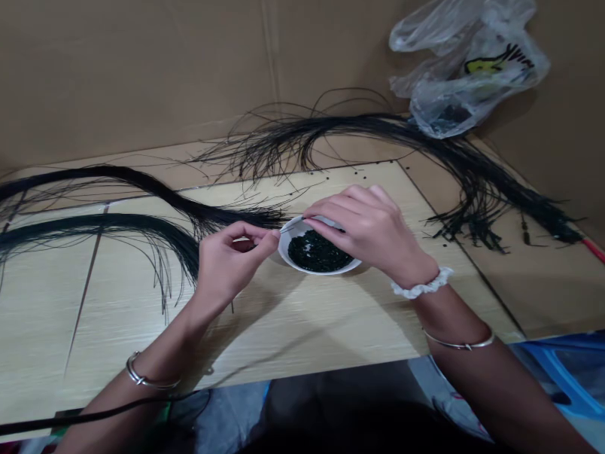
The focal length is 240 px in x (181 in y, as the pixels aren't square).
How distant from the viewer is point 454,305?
241mm

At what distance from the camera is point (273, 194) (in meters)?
0.42

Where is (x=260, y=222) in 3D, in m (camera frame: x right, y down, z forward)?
(-0.069, -0.009, 0.375)

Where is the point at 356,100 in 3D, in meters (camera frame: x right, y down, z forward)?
(0.106, -0.336, 0.505)

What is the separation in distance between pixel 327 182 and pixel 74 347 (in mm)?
487

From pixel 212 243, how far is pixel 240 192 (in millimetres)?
221

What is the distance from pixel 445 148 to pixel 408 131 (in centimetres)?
8.7

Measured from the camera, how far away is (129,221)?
38.3 cm

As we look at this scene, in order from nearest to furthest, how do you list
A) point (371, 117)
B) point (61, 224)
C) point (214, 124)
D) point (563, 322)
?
1. point (563, 322)
2. point (61, 224)
3. point (214, 124)
4. point (371, 117)

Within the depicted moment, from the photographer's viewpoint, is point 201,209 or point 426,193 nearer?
point 201,209

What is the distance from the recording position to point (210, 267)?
0.22 meters

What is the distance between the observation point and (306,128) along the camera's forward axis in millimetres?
523

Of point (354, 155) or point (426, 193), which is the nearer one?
point (426, 193)

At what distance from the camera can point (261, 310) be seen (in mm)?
298

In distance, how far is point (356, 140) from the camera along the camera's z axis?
49.8 cm

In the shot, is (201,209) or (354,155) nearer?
(201,209)

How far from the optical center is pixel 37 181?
1.417 ft

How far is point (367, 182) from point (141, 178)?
42.0cm

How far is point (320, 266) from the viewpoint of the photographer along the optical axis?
314 millimetres

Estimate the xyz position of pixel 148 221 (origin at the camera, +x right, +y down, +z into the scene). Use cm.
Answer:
(-26.3, -1.1, 38.1)

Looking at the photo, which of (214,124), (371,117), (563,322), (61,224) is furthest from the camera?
(371,117)

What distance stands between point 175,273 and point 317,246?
0.704ft

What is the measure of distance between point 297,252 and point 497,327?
10.45 inches
